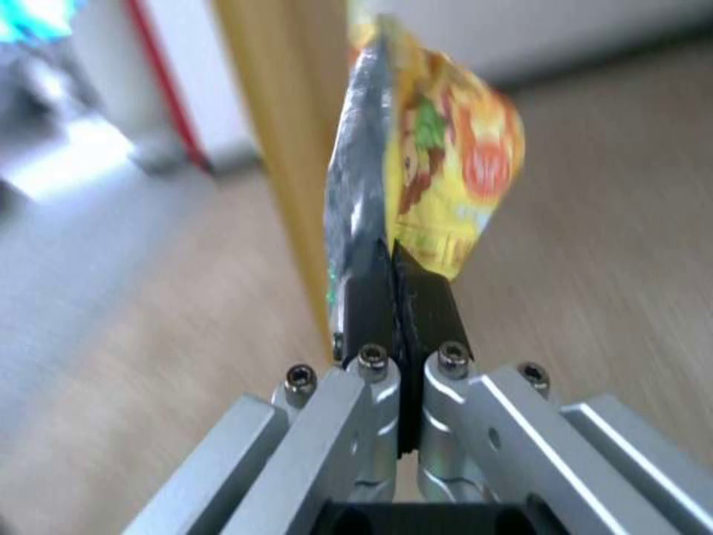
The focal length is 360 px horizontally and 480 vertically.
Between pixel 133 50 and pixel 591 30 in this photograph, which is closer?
pixel 591 30

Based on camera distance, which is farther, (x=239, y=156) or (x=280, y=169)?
(x=239, y=156)

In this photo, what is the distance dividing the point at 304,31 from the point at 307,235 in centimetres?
15.7

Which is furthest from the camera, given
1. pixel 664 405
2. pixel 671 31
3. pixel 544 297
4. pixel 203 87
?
pixel 203 87

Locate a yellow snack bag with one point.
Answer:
[438, 170]

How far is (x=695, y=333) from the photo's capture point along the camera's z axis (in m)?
0.342

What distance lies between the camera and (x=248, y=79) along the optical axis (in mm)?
287

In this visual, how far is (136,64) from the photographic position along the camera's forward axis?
1168 mm

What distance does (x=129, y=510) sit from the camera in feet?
1.382

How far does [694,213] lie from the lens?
0.440m

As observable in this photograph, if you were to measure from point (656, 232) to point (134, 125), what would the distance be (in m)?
1.467

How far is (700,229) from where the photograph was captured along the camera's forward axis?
0.420m

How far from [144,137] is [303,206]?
121.7cm

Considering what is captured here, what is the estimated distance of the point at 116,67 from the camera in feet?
3.823

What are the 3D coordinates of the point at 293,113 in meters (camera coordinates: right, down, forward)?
(-0.058, -0.108, 0.333)

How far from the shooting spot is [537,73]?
816 millimetres

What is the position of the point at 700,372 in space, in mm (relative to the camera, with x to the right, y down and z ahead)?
(312, 72, 318)

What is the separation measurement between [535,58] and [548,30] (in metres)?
0.048
